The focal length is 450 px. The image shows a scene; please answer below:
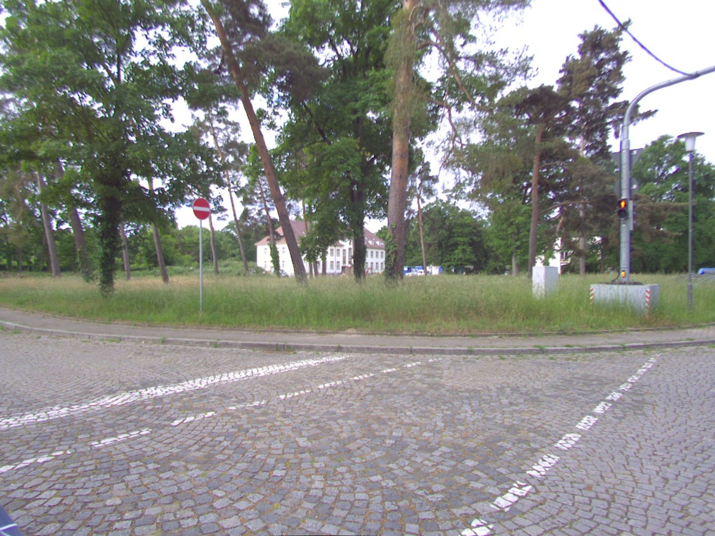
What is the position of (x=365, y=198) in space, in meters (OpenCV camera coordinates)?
(0.43, -4.02, 26.40)

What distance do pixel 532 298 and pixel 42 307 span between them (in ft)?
51.7

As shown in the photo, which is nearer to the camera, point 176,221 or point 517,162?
point 517,162

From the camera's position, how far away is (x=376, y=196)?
86.2 feet

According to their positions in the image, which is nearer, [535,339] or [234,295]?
[535,339]

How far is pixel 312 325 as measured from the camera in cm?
1060

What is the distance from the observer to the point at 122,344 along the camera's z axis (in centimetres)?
943

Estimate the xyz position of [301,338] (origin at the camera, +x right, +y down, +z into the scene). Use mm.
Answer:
(-1245, 1512, 9715)

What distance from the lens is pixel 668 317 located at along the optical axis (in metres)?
12.3

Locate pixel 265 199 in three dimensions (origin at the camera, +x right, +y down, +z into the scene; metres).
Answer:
(-13.58, -9.75, 64.32)

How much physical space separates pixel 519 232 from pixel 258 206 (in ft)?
138

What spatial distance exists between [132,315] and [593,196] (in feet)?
81.6

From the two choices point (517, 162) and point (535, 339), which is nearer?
point (535, 339)

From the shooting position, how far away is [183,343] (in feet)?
30.8

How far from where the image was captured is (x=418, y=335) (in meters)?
10.2

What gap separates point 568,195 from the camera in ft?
95.3

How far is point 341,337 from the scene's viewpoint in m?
10.1

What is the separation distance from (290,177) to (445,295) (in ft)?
46.3

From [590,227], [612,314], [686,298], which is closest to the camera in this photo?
[612,314]

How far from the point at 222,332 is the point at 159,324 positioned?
1991 mm

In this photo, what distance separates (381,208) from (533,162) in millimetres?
13022

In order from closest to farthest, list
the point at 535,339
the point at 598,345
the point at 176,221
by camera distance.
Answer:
the point at 598,345, the point at 535,339, the point at 176,221

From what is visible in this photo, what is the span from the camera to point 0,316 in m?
14.1
